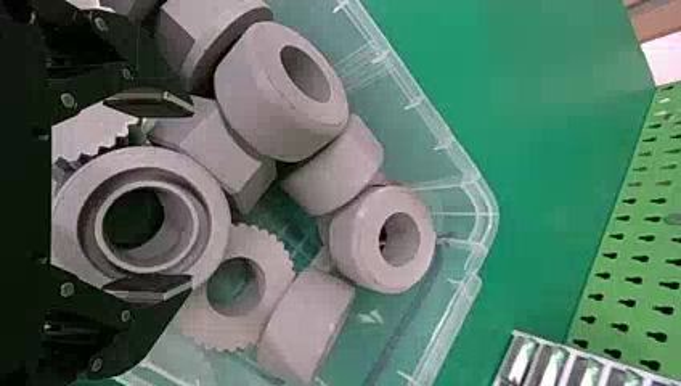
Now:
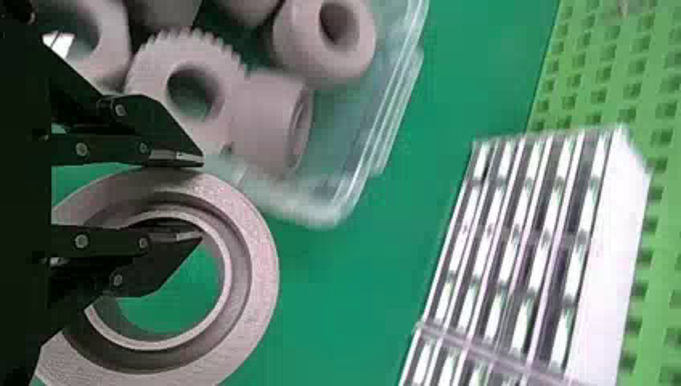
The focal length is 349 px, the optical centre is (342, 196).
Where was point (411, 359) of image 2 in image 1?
out of view
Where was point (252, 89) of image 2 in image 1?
[297, 291]
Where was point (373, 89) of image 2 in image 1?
[422, 308]
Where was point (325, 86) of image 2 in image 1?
[371, 290]
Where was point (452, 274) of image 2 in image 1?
out of view
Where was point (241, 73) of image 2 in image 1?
[289, 267]
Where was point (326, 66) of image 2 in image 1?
[378, 279]
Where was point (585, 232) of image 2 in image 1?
out of view
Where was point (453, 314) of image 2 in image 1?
out of view
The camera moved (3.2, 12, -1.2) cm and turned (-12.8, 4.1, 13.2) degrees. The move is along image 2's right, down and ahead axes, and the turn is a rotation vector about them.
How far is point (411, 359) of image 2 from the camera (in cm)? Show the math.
Match in image 1: out of view, so can't triangulate
Depth by eye ~ 52.8 cm
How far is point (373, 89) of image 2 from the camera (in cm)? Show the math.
Match in image 1: (422, 308)
Lens distortion: small
With the camera's turn undone = (422, 308) rotated by (12.8, -4.1, -13.2) degrees = (407, 209)
Shift in y = 209 - 89 = 120 px
Pixels from centre = 209 - 196 = 13 px
Depth = (focal length * move down - pixels from centre * move ahead) / shift = (349 * 12 - 13 * (-1.2)) / 120 = (4188 - (-15.6)) / 120 = 4203.6 / 120 = 35.0 cm
